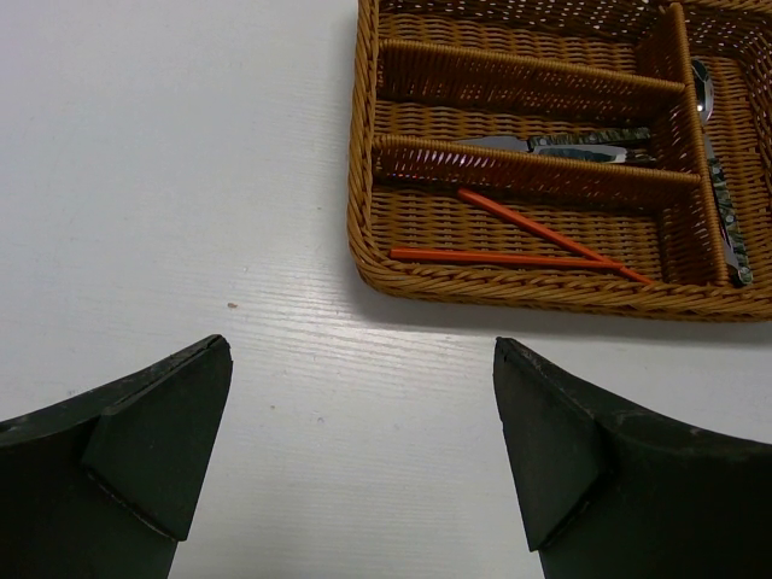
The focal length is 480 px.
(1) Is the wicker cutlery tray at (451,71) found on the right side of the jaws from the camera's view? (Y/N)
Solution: Y
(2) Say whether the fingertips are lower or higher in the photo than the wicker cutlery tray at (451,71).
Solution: The fingertips are lower in the photo.
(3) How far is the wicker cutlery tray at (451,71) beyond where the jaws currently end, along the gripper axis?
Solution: Still 0.296m.
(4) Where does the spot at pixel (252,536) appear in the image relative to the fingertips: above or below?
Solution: The spot at pixel (252,536) appears below the fingertips in the image.
